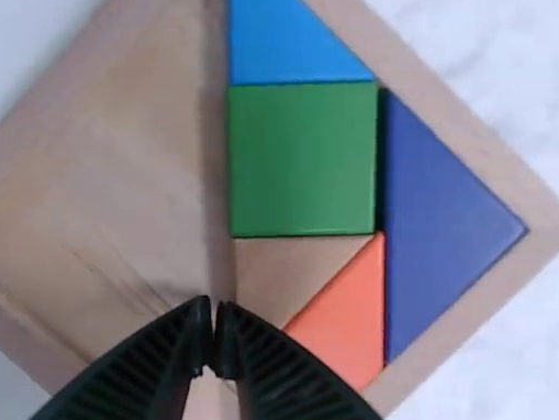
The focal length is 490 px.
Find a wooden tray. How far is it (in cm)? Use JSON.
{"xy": [81, 224], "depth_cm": 12.3}
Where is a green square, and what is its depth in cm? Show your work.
Position in the image: (301, 137)
Edges: (302, 84), (304, 234)
Span in the image = √((304 − 302)² + (234 − 84)²) = 150 px
True span ≈ 3.4 cm
Distance = focal length × true span / span in the image = 490 × 3.4 / 150 = 11.1 cm
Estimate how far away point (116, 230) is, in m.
0.123
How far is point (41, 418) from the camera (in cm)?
8.6
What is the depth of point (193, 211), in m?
0.123
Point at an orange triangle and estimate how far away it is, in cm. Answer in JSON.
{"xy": [337, 327], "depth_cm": 12.1}
